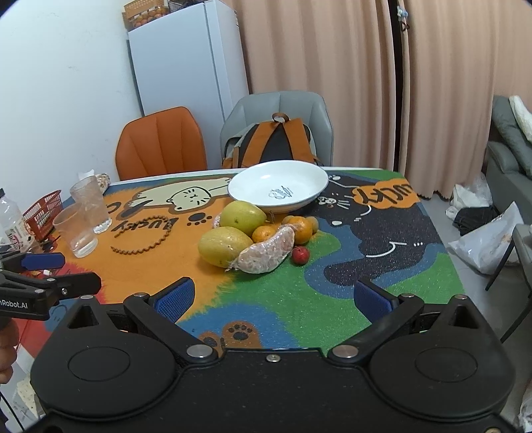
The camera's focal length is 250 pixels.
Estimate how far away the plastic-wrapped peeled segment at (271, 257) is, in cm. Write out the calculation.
Physical size ~ 4.5 cm
Edges: (261, 241), (277, 267)
Size in the image = sqrt((277 - 261)**2 + (267 - 241)**2) = 31 px
Distance = focal length * physical size / size in the image = 250 * 4.5 / 31 = 36.3 cm
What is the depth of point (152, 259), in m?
0.405
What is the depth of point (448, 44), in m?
1.015
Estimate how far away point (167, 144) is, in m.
1.170
